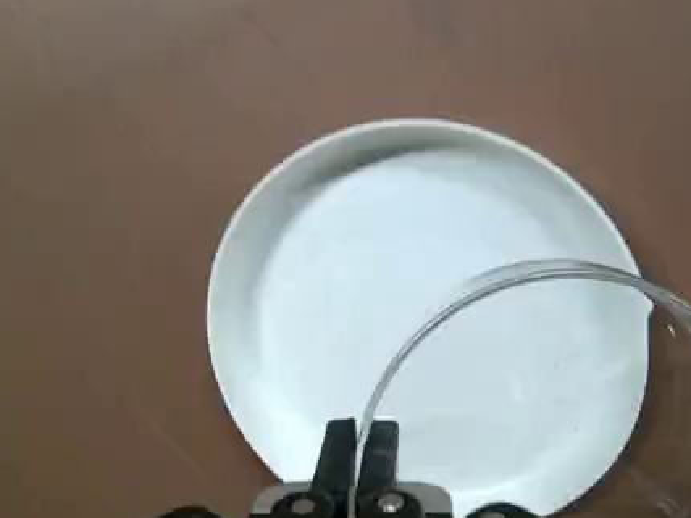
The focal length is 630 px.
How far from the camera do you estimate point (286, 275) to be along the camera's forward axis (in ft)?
0.937

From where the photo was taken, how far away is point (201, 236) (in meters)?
0.295

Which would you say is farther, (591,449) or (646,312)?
(591,449)

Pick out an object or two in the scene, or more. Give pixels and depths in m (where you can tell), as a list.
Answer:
- clear dish (593, 396)
- white plate (365, 275): 0.274 m

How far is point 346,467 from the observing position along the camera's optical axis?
128 mm

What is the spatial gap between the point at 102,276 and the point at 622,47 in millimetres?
256

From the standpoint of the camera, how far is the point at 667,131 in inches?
8.92

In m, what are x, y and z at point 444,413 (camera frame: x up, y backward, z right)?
(-0.069, -0.279, 0.044)

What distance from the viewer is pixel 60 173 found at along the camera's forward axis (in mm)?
308

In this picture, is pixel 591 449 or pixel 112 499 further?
pixel 112 499

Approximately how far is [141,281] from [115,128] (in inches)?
2.88

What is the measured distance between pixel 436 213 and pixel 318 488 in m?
0.158

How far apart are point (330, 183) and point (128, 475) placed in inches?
7.73

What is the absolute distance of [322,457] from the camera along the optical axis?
0.435 feet

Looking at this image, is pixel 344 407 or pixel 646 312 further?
pixel 344 407

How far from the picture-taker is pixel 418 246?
10.38 inches

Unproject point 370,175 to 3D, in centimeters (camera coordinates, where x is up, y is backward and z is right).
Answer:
(3.5, -26.2, 1.1)

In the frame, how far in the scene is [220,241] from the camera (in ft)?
0.961
